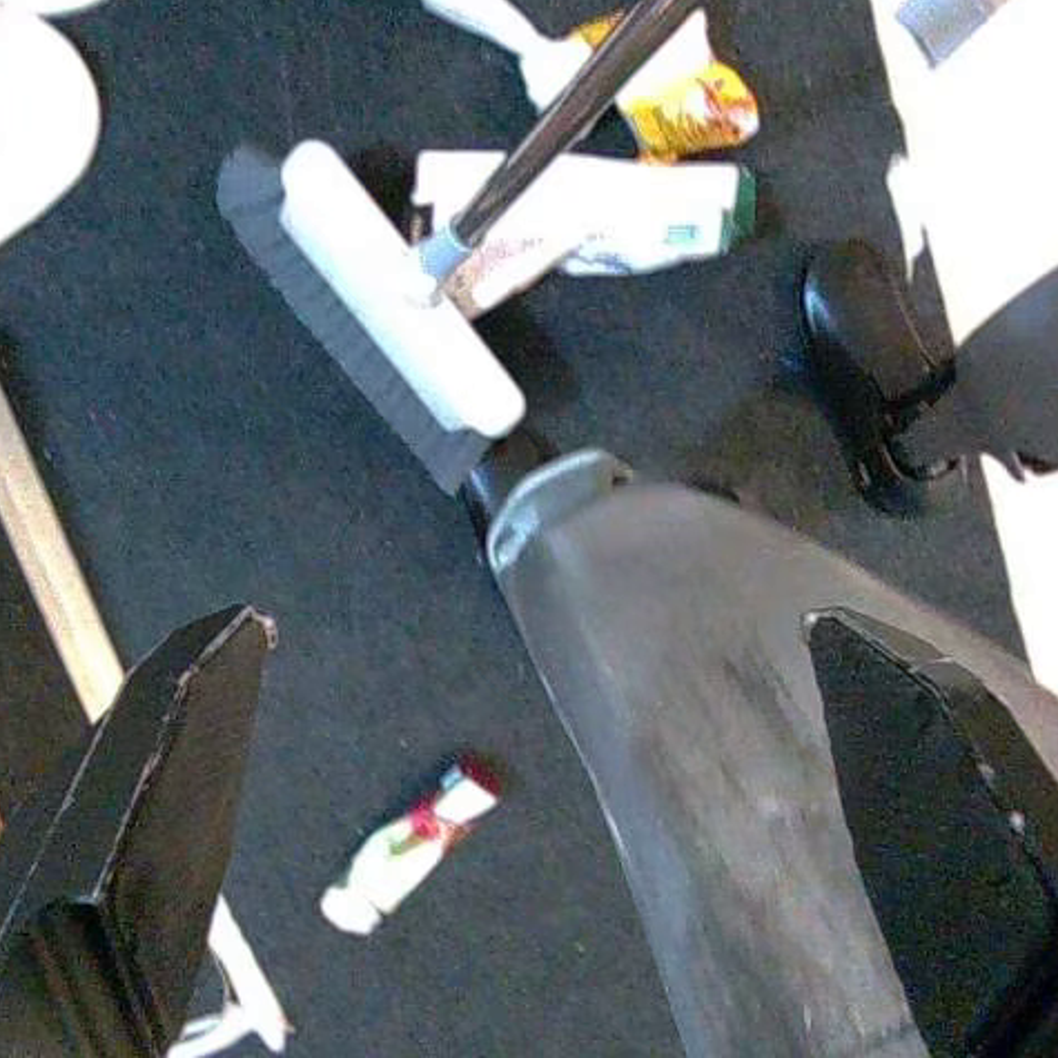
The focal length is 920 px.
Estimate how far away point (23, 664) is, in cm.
62.6
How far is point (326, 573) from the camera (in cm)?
62.3
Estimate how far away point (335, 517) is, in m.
0.617
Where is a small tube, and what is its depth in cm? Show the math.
Pixel: (404, 847)
Edge pixels: (331, 923), (487, 767)
Size in pixels = √((487 − 331)² + (923 − 767)²) = 221 px
Real size ≈ 16.1 cm
Depth = focal length × real size / size in pixels = 920 × 16.1 / 221 = 67.0 cm
